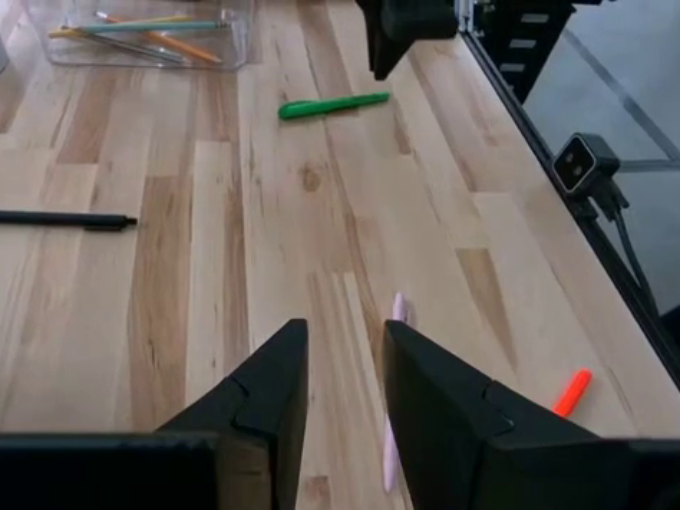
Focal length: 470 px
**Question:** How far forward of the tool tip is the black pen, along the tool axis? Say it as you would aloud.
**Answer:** Eleven inches

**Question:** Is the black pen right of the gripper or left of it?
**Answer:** Left

